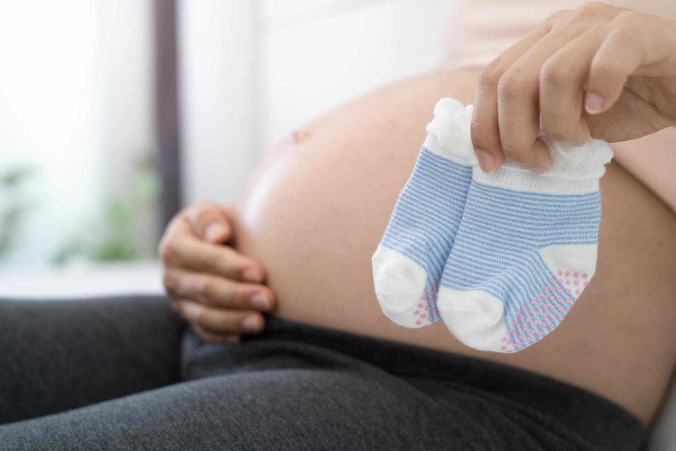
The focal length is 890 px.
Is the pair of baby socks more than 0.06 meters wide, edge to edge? yes
